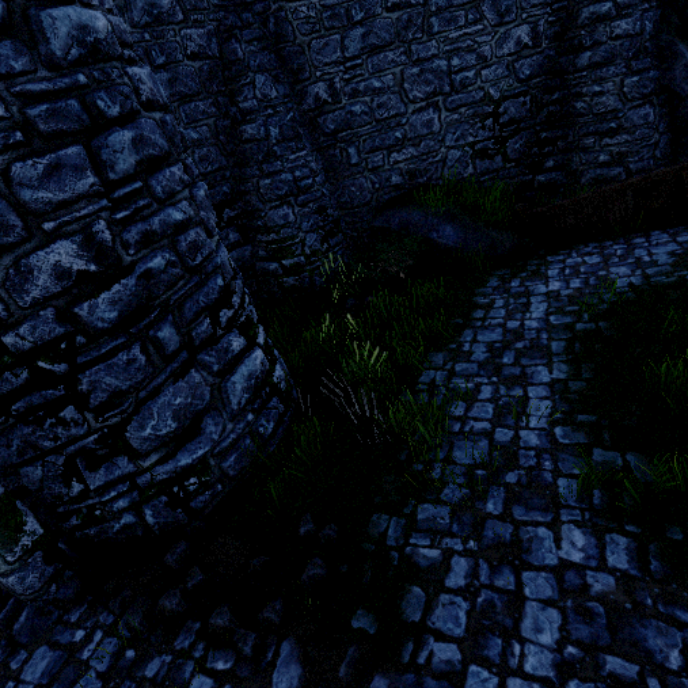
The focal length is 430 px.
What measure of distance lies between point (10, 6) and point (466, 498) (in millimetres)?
6171

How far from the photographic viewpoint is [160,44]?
8162mm

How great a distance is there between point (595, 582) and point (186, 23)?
1094 centimetres

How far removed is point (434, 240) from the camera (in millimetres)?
11049

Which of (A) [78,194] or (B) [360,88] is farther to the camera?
(B) [360,88]

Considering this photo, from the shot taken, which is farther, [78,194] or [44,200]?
[78,194]

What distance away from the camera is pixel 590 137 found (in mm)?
11099

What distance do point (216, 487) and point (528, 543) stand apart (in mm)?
3473

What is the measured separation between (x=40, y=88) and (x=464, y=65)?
1005 centimetres

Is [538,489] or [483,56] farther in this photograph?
[483,56]

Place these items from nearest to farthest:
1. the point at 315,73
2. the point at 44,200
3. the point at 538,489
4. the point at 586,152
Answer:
the point at 44,200 → the point at 538,489 → the point at 315,73 → the point at 586,152

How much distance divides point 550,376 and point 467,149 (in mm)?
7795

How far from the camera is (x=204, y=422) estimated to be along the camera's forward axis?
5.34m

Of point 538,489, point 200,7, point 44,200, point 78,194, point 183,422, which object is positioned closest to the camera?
point 44,200

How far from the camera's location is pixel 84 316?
404 cm

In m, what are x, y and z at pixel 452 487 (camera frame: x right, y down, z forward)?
(1.16, 1.58, 4.82)

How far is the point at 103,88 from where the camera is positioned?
4209 millimetres

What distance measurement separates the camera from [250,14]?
30.8 feet

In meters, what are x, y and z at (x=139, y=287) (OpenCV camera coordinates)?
(-2.19, -0.60, 4.46)

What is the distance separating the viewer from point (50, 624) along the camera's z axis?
420cm

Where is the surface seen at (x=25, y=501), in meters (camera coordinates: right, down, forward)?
(-3.40, 1.68, 4.34)

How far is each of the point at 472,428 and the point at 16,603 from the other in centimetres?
553

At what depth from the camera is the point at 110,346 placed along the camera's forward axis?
4257 millimetres
